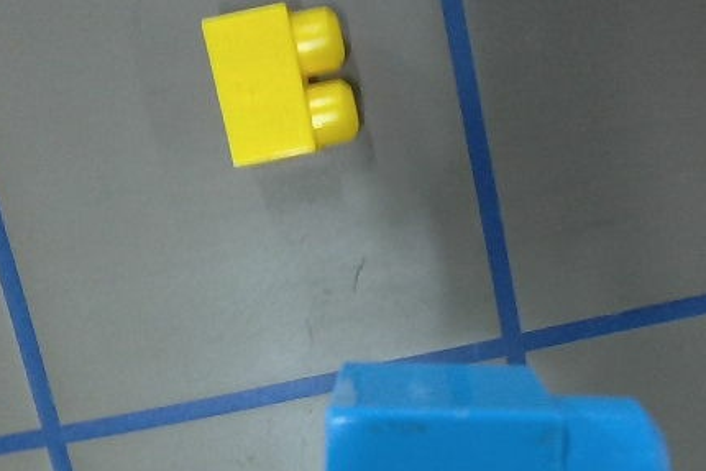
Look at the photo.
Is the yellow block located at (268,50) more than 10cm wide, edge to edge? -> no
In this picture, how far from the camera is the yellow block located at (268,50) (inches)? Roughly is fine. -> The yellow block located at (268,50) sits about 13in away.
